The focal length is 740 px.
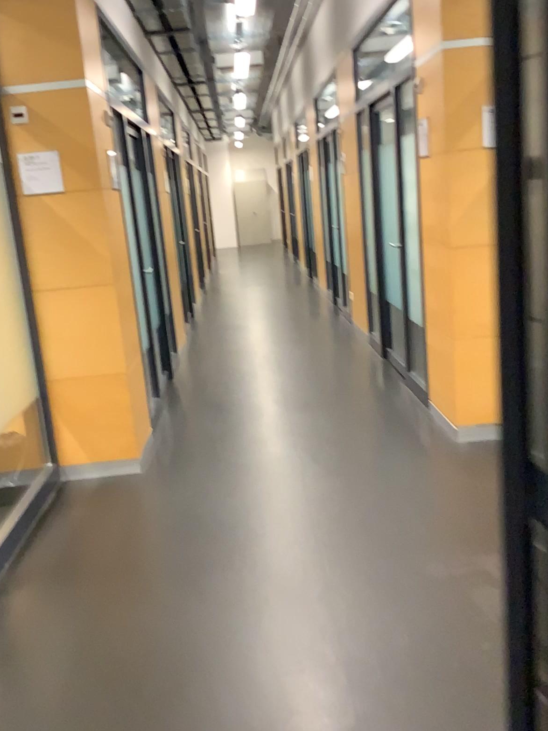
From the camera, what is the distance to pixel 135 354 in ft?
13.3

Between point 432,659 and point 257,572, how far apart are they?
85cm

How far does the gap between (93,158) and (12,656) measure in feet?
8.01

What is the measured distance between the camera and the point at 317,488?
12.5 feet

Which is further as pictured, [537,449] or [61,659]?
[61,659]

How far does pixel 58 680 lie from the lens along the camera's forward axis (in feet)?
7.81

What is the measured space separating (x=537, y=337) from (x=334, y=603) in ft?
7.67

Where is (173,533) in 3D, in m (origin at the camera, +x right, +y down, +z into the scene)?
(-0.46, 0.77, 3.40)

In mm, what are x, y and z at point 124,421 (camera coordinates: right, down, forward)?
(-828, 312, 4096)

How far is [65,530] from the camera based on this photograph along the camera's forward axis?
352 centimetres

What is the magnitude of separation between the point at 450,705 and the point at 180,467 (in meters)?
2.41

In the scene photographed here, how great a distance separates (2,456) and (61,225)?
4.38ft

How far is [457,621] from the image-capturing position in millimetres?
2554

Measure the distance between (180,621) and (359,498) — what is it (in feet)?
4.09

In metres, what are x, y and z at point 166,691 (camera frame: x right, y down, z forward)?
(-0.33, 1.00, 2.30)

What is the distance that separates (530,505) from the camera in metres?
0.57

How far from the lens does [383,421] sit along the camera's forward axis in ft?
15.6

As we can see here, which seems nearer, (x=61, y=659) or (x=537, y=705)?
(x=537, y=705)

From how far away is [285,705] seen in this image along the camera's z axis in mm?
2205

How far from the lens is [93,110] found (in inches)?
150
